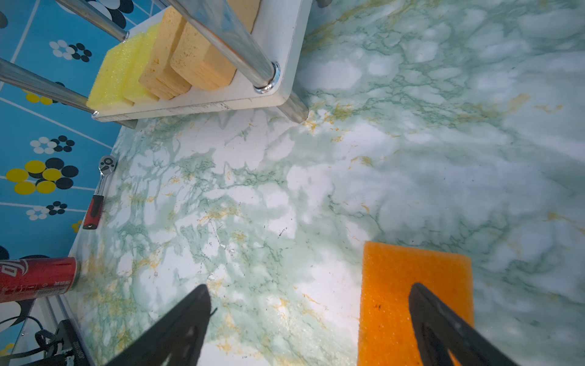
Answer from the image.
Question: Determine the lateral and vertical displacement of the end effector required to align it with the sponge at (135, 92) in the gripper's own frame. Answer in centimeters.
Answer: left by 24.7 cm / up by 5.8 cm

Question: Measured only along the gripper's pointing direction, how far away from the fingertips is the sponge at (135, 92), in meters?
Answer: 0.255 m

